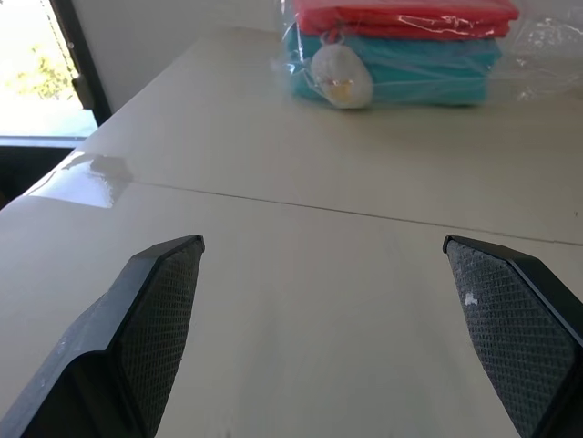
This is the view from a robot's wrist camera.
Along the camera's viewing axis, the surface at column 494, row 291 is 8 centimetres out.
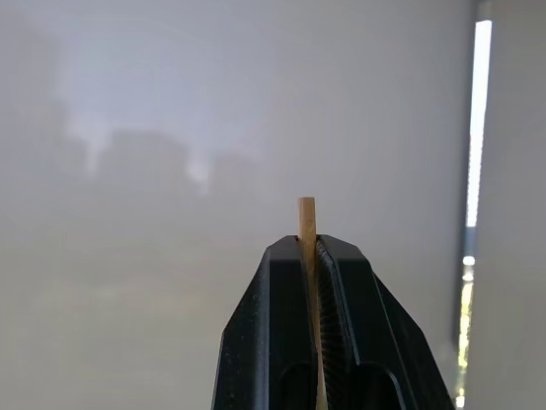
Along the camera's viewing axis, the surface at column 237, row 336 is 6 centimetres out.
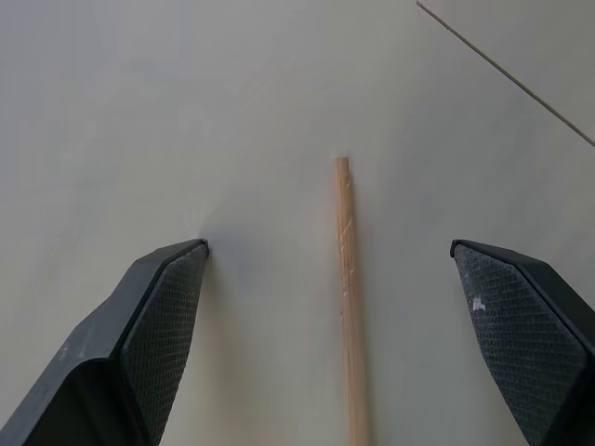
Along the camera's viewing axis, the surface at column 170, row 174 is 11 centimetres out.
